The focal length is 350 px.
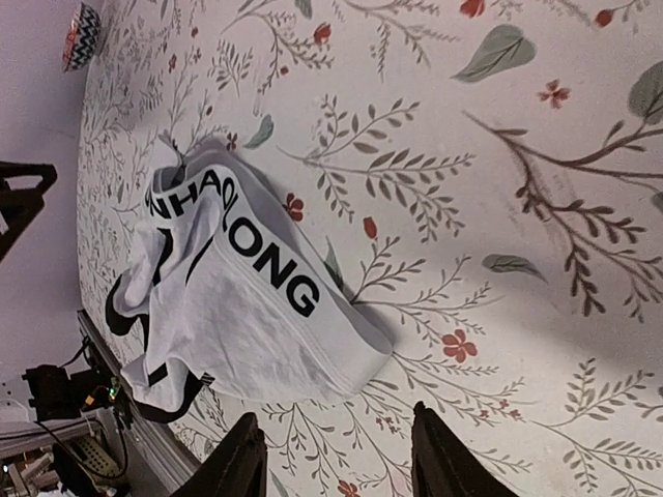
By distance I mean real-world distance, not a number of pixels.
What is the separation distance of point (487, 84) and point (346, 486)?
218 mm

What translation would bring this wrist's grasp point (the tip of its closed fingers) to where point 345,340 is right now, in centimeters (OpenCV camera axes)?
(0.4, -1.1, 5.9)

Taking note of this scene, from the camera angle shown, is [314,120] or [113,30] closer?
[314,120]

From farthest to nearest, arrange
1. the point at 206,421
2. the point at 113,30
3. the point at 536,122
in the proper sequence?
the point at 113,30, the point at 206,421, the point at 536,122

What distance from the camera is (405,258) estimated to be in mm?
143

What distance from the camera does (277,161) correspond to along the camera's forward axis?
18.4cm

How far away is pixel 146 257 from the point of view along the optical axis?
23.5 cm

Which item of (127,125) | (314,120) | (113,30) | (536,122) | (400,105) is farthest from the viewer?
(113,30)

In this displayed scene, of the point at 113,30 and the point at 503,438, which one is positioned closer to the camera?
the point at 503,438

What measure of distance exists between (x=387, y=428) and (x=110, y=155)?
0.427 metres

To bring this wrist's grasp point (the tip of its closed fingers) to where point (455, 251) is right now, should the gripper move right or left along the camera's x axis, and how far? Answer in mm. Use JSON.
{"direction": "right", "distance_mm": 45}

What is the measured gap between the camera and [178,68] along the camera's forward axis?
0.821 feet

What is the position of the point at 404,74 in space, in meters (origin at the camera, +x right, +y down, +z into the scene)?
(0.030, -0.072, 0.134)

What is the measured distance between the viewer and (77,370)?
622 mm

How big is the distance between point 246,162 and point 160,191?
55 millimetres

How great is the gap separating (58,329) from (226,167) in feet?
2.290

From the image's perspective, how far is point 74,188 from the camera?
562 millimetres

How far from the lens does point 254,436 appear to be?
84 millimetres

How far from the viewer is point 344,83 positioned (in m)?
0.153

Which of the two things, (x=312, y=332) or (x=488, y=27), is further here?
(x=312, y=332)

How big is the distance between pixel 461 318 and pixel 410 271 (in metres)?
0.028

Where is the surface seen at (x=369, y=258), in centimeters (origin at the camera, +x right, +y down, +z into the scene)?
(1.6, 0.5, 15.5)

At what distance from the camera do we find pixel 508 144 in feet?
0.369

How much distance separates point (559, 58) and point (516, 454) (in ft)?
0.507

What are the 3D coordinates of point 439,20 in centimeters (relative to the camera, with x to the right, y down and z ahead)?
(4.4, -9.3, 12.0)

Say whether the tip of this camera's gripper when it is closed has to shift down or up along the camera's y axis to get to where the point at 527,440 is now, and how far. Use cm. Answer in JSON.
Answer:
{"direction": "down", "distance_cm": 2.7}

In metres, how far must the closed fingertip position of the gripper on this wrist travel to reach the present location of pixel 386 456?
0.089
